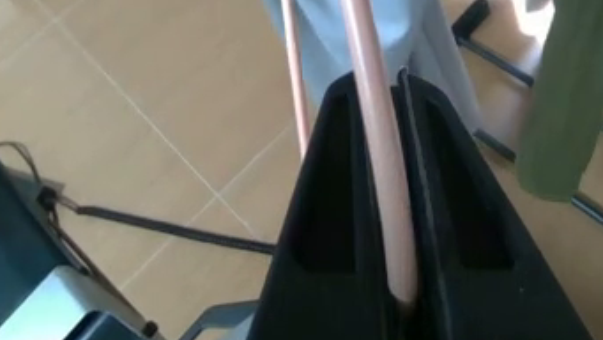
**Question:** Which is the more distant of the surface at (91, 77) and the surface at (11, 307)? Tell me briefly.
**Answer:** The surface at (91, 77) lies farther out.

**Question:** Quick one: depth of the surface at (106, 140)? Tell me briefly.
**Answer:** Maybe 144cm.

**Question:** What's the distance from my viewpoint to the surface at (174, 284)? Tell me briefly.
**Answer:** Estimated at 124cm.

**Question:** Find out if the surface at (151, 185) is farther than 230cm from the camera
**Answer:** No

